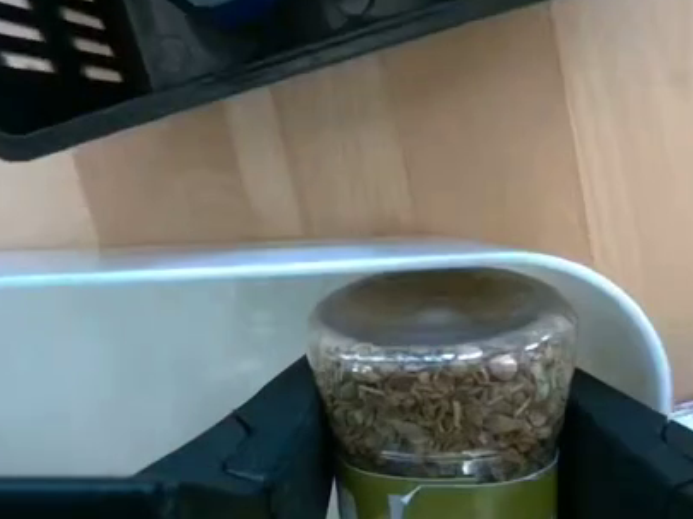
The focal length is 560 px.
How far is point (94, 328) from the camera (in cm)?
16.8
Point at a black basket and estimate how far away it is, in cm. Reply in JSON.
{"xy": [77, 57], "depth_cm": 13.2}
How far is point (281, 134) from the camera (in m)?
0.157
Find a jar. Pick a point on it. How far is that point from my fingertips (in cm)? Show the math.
Where the fingertips would meet: pixel (429, 371), depth ≈ 11.0 cm
Jar: pixel (444, 345), depth ≈ 7.5 cm
Ahead = object depth - fingertip depth = 7.5 - 11.0 = -3.5 cm
Right of the fingertips ≈ -0.1 cm
Down from the fingertips ≈ -0.9 cm
Distance = √(ahead² + right² + down²) = √((-3.5)² + (-0.1)² + (-0.9)²) = 3.6 cm
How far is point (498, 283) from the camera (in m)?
0.094
